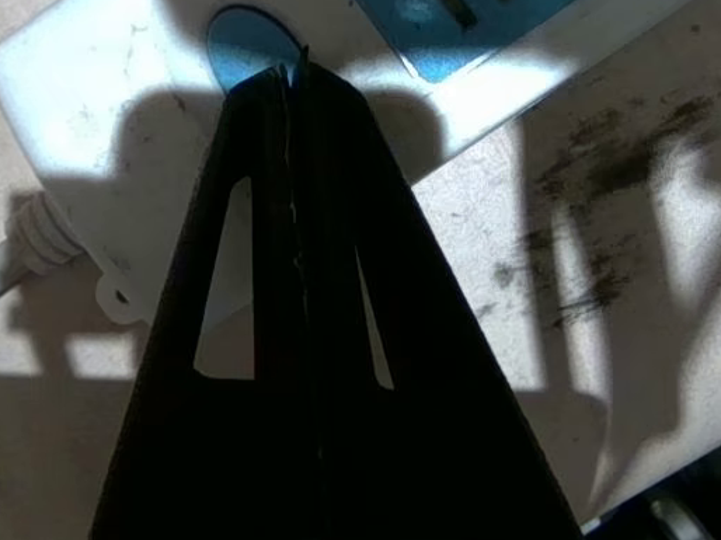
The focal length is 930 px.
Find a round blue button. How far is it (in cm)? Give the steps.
Location: (243, 39)
Edges: (207, 55), (289, 32)
Apparent size = sqrt((289 - 207)^2 + (55 - 32)^2) = 85 px
Physical size ≈ 1.3 cm
Depth = focal length * physical size / apparent size = 930 * 1.3 / 85 = 14.2 cm
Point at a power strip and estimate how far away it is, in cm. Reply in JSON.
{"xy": [98, 66], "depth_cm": 14.6}
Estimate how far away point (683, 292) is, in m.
0.185
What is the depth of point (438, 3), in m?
0.146
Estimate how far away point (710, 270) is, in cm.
18.5
